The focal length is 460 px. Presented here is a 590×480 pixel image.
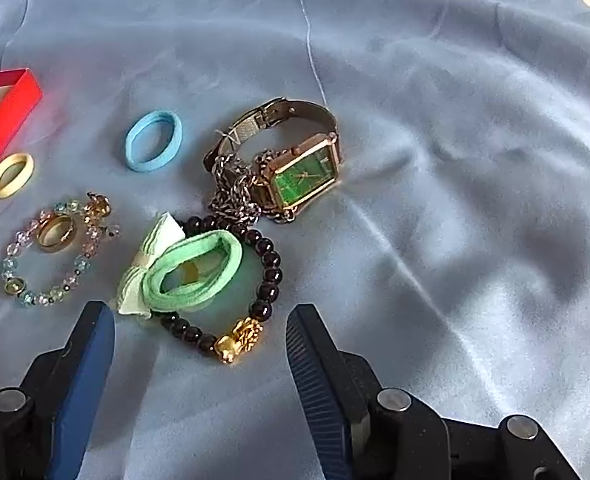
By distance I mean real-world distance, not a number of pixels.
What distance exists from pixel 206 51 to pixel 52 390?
23.7 cm

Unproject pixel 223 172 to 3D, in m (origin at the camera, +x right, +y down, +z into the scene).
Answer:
(-0.032, -0.030, 0.201)

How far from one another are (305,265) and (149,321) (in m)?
0.066

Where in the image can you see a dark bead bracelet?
(272, 278)

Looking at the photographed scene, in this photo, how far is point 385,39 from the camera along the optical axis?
0.765 feet

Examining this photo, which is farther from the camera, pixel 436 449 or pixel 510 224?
pixel 510 224

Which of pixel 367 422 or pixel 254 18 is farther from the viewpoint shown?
pixel 254 18

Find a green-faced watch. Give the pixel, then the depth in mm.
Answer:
[301, 169], 187 mm

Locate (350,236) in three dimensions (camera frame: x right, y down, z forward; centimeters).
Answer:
(2.2, -0.1, 17.9)

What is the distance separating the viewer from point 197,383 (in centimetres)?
15.3

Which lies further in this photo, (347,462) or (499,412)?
(499,412)

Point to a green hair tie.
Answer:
(194, 269)

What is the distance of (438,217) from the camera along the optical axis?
0.571 feet

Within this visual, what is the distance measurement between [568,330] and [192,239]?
5.87 inches

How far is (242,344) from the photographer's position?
0.158 meters

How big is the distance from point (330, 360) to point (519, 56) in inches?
7.81

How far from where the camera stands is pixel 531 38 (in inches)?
8.01

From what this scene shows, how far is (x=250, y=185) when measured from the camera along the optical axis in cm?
18.9

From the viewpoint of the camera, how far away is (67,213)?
0.221 m

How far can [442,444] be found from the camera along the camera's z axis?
73mm
